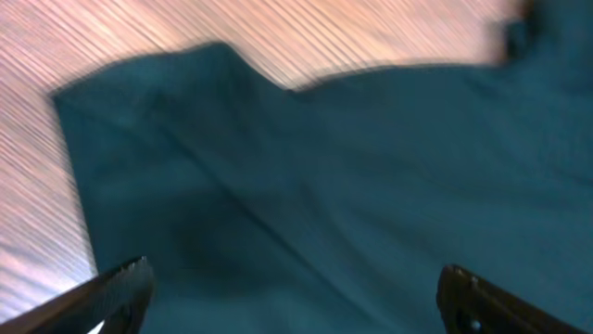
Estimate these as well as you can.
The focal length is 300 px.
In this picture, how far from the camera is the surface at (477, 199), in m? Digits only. 0.272
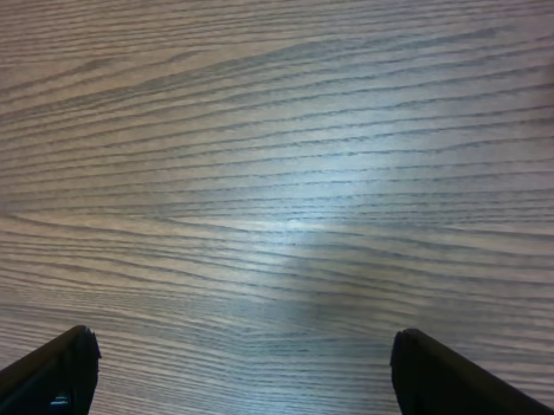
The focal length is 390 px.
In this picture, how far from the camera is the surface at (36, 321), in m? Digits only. 0.285
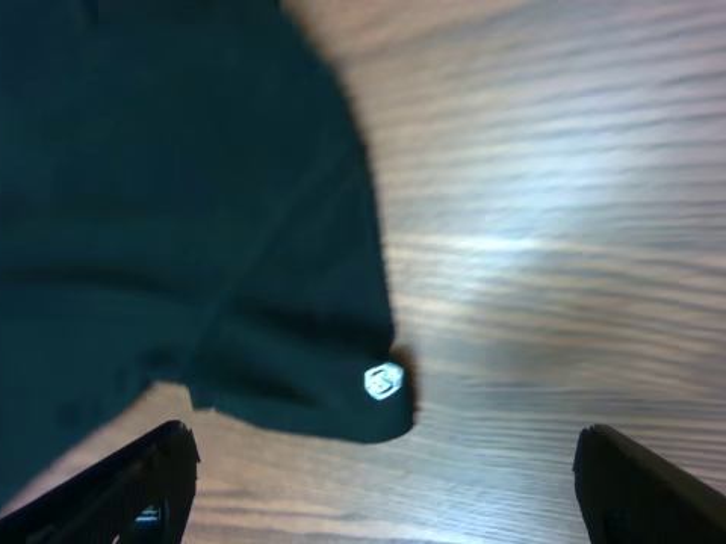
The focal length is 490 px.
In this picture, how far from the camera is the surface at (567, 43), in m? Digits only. 0.232
